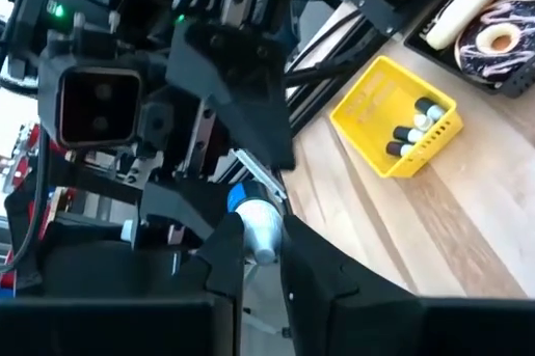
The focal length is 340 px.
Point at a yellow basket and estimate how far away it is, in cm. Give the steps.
Position in the image: (396, 117)
Edges: (357, 79), (434, 155)
Size in pixels = sqrt((434 - 357)^2 + (155 - 79)^2) = 108 px
Real size: about 15.0 cm
Depth = focal length * real size / size in pixels = 340 * 15.0 / 108 = 47.2 cm
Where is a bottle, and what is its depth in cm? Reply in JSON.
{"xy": [257, 228], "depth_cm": 10.2}
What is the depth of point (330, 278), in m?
0.066
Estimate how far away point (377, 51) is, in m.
0.553
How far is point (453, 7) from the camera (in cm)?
35.9
